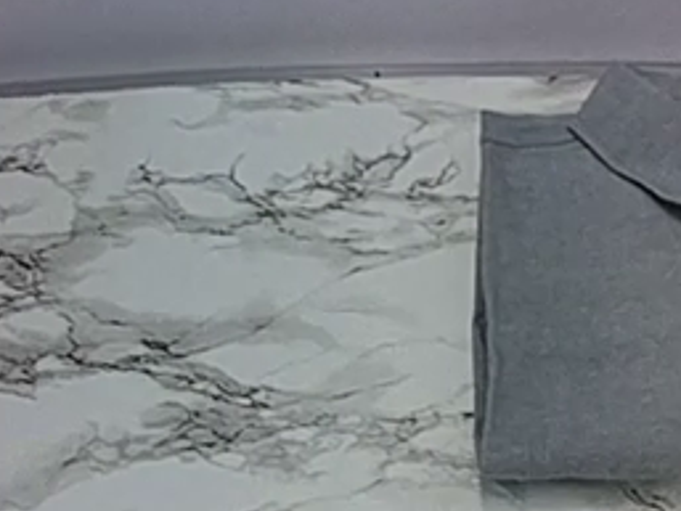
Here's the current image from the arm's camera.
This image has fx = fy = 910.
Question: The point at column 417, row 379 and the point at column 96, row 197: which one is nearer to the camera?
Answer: the point at column 417, row 379

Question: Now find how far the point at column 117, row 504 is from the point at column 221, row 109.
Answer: approx. 0.248 m

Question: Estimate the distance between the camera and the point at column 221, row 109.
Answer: approx. 0.521 m

